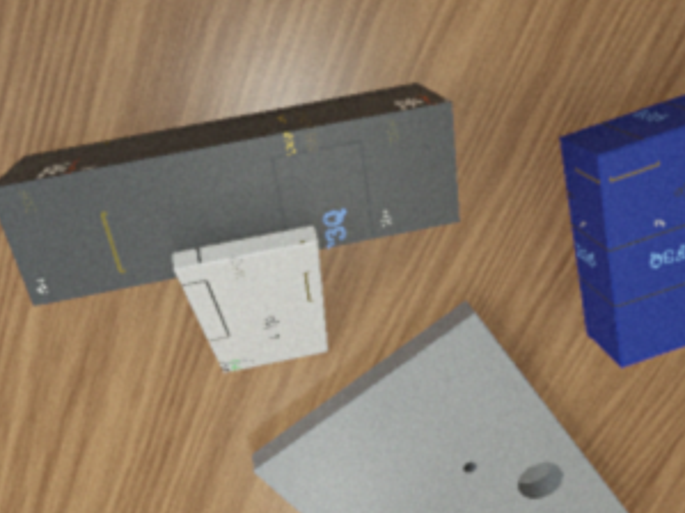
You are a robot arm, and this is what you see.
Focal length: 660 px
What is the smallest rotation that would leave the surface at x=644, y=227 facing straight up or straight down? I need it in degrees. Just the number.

0

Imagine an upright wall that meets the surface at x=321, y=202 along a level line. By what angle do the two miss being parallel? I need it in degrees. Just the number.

90

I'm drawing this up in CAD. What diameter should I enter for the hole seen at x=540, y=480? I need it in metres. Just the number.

0.021

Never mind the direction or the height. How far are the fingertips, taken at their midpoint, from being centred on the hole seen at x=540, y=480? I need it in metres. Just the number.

0.172

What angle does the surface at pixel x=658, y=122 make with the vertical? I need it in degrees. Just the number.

1

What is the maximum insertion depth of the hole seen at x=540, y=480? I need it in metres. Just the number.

0.010

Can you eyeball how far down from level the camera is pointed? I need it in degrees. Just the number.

66

